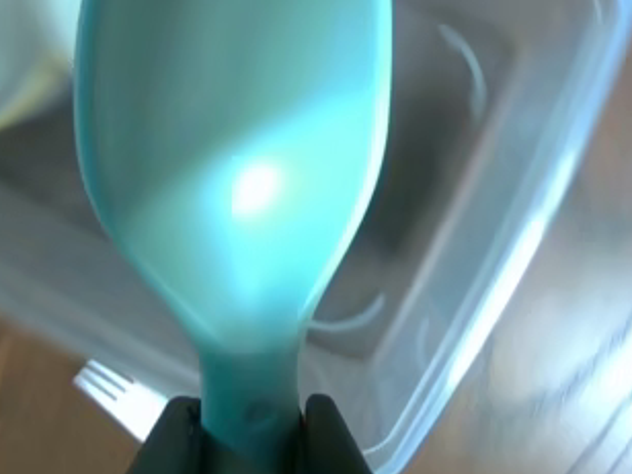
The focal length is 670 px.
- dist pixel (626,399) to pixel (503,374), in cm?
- 5.0 centimetres
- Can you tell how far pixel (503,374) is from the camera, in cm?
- 30.2 centimetres
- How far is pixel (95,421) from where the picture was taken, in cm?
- 31.9 centimetres
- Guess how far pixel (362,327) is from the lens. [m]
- 0.304 metres
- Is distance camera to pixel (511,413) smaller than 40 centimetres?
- Yes
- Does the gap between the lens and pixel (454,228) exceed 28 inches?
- No
